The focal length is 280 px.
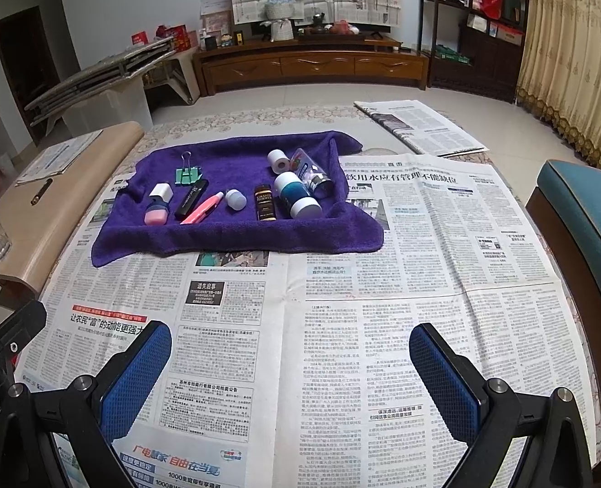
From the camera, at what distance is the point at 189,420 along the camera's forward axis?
8.02 inches

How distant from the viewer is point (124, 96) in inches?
47.11

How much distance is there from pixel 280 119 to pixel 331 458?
0.601 metres

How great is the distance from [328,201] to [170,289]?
0.748 ft

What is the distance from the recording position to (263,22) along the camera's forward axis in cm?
159.0

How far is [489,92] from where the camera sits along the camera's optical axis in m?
1.890

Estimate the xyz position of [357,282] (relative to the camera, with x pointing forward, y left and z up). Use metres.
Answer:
(0.295, -0.061, -0.041)

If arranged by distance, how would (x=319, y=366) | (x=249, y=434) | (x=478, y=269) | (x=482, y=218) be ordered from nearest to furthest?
1. (x=249, y=434)
2. (x=319, y=366)
3. (x=478, y=269)
4. (x=482, y=218)

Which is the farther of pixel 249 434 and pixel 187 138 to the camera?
pixel 187 138

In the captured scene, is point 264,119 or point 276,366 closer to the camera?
point 276,366

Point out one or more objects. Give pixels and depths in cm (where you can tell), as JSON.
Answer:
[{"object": "black lighter", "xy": [191, 197], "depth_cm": 38.3}, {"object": "teal jar", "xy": [297, 195], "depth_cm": 33.4}, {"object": "white charger", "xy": [161, 193], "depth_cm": 37.4}, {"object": "purple towel", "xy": [240, 241], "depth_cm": 31.8}, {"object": "pink eraser", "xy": [157, 216], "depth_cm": 35.3}, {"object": "teal chair", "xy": [594, 225]}]

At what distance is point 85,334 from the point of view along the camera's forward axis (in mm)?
256

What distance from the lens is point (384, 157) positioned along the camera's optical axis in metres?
0.449

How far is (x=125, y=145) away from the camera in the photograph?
21.22 inches

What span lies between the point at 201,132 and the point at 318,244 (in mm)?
431

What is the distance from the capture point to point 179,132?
0.583 meters

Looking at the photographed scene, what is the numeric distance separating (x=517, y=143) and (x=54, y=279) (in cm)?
226.9

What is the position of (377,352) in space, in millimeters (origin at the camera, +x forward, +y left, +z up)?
(242, -72, -102)
